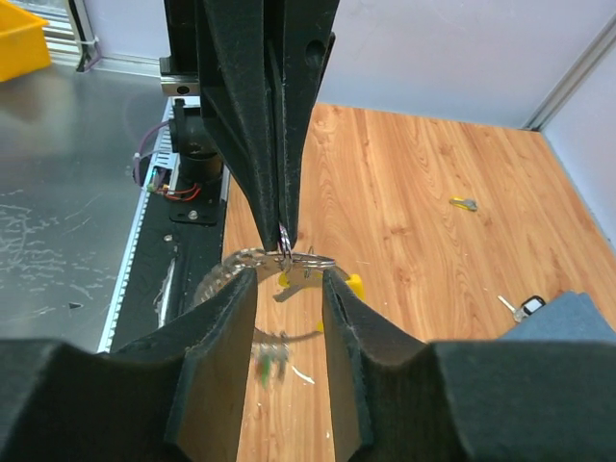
Q1. the depth at the surface at column 90, row 78?
(a) 0.71 m (b) 1.53 m (c) 0.33 m (d) 0.15 m
A1. a

Q2. Could you estimate how far the surface at column 194, row 235 is from the camera?
(a) 0.23 m (b) 0.55 m (c) 0.35 m
A2. b

Q3. what is distance of the surface at column 22, row 93 to the camera
(a) 0.65 m (b) 1.14 m
A3. a

Q4. please estimate depth for the surface at column 161, row 287
(a) 0.26 m (b) 0.49 m (c) 0.13 m
A4. b

Q5. What's the depth of the surface at column 68, row 220 in this frame?
(a) 0.11 m (b) 0.52 m (c) 0.24 m
A5. b

Q6. I want to know how far the surface at column 465, row 337 is from the camera.
(a) 0.78 m (b) 0.53 m
A6. b

Q7. What is the distance between the camera and the surface at column 372, row 275?
(a) 0.57 m (b) 1.05 m
A7. a

Q8. how far between the surface at column 465, row 337 and the surface at column 161, row 287
(a) 0.70 m (b) 1.14 m (c) 0.43 m
A8. c

